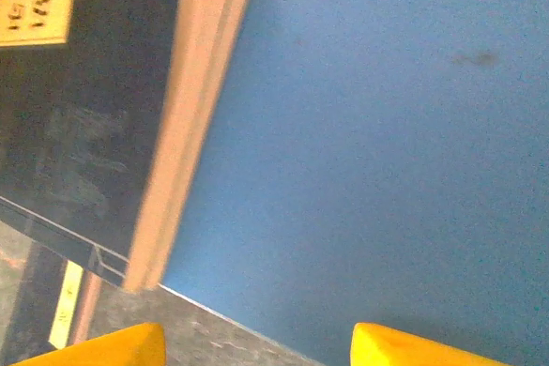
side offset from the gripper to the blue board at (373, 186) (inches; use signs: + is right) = 1.3
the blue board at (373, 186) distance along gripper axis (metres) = 0.028
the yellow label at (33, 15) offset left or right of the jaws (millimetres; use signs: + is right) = -114
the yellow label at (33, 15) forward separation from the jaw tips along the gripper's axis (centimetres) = 13.8
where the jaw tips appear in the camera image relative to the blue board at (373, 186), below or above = below
